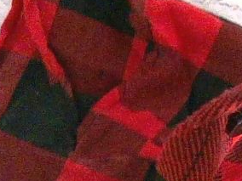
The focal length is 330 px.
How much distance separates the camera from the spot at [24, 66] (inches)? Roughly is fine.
roughly 7in

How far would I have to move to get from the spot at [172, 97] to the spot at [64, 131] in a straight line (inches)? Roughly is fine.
roughly 2in

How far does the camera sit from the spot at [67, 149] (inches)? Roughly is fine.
roughly 7in

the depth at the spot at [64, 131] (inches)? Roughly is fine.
roughly 7in

